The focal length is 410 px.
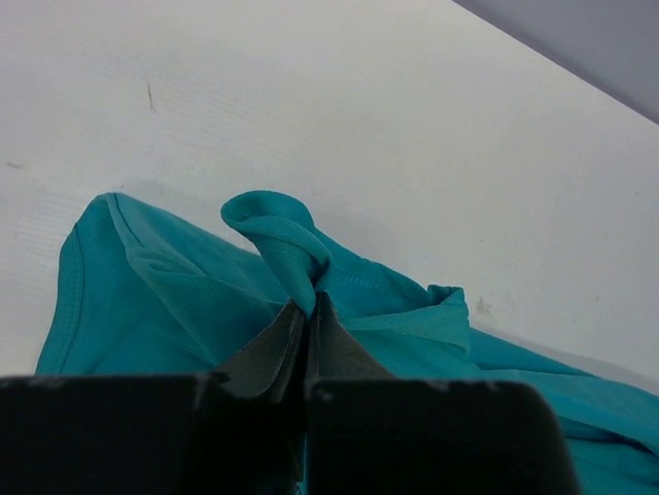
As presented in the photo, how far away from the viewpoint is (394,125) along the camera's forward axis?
321 millimetres

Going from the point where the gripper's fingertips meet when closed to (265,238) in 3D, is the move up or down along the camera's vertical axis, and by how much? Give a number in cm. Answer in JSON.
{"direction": "up", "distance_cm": 2.2}

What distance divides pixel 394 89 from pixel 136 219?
0.719 feet

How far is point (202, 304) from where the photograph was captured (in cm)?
17.0

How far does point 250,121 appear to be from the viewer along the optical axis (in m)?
0.279

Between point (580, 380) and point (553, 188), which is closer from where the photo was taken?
point (580, 380)

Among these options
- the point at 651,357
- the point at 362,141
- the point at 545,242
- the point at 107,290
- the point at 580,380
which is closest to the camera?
the point at 107,290

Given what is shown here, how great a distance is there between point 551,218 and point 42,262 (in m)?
0.401

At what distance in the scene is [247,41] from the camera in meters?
0.283

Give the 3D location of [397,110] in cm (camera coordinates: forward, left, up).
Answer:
(32.4, -5.7, 11.3)

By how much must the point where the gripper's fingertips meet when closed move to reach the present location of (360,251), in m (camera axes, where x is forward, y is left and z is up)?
(0.151, -0.030, 0.018)

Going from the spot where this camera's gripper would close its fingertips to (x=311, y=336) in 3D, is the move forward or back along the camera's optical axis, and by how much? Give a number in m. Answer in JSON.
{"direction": "back", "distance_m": 0.050}

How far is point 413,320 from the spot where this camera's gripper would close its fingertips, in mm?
47

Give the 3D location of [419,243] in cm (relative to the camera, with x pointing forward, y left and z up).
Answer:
(32.0, -7.3, 0.6)

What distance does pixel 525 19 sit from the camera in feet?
1.207

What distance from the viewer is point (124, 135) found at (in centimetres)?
24.9

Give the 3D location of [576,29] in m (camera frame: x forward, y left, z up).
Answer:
(0.366, -0.227, 0.203)

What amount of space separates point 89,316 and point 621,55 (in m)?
0.494

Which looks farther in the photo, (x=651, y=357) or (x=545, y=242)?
(x=651, y=357)

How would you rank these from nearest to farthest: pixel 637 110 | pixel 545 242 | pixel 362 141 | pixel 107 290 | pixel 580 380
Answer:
pixel 107 290
pixel 362 141
pixel 580 380
pixel 545 242
pixel 637 110

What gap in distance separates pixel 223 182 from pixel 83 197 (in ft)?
0.272

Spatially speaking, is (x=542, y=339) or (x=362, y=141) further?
(x=542, y=339)

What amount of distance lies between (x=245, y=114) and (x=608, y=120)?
378 millimetres

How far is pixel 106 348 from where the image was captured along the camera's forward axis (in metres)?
0.224

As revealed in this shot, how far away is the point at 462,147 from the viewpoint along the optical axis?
1.129 ft

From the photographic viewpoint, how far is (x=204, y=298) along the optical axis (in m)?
0.170

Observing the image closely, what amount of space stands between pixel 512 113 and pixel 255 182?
0.819 feet
